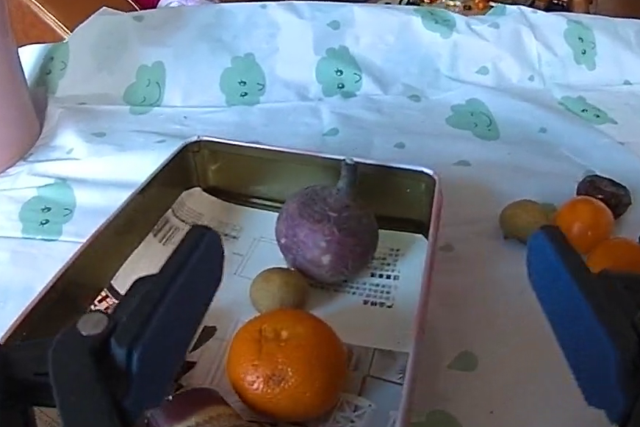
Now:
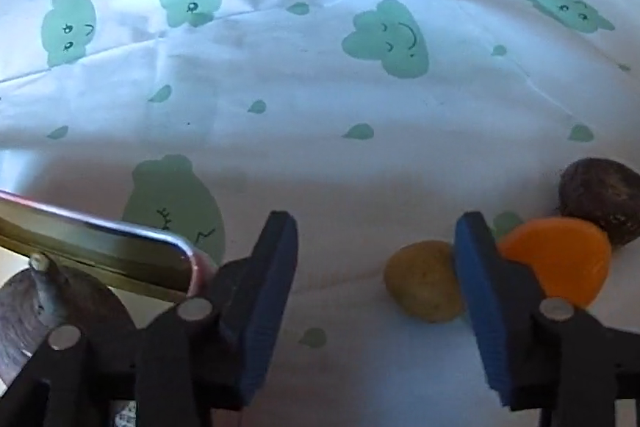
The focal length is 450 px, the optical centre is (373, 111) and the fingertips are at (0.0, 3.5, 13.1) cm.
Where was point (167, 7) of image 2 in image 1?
[322, 83]
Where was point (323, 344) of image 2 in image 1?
[453, 250]
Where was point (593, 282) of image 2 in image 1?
[603, 226]
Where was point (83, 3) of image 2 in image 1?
[255, 67]
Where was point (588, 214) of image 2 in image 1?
[594, 195]
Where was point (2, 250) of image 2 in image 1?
[231, 204]
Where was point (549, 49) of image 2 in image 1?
[574, 131]
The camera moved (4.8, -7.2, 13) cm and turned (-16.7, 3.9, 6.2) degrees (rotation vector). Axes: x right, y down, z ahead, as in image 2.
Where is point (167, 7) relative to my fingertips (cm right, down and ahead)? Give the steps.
Match in image 1: (322, 83)
Lens distortion: too large to triangulate
Depth by eye ≈ 26.4 cm
Right of the camera ≈ -13.3 cm
Down from the camera ≈ -6.7 cm
Offset = (right, down, depth) − fingertips = (-13.3, -6.7, 26.4) − (0.0, 3.5, 13.1) = (-13.3, -10.2, 13.3) cm
Between the fingers? no
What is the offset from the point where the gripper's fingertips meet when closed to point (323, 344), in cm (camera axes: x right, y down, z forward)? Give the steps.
Match in image 1: (453, 250)
Lens distortion: noticeable, but triangulation still works here
With the camera's turn undone = (453, 250) rotated by (16.7, -3.9, -6.2) degrees = (426, 107)
Shift in y = 107 − 344 = -237 px
Pixels from centre = 107 − 111 = -4 px
Depth = (focal length × move down − pixels from centre × move ahead) / shift = (450 × (-7.2) − (-4) × 13) / (-237) = (-3240 − (-52)) / (-237) = -3188 / (-237) = 13.5 cm
Right of the camera ≈ -1.6 cm
Down from the camera ≈ 7.8 cm
Offset = (right, down, depth) − fingertips = (-1.6, 7.8, 13.5) − (0.0, 3.5, 13.1) = (-1.6, 4.3, 0.4) cm
Between the fingers? no
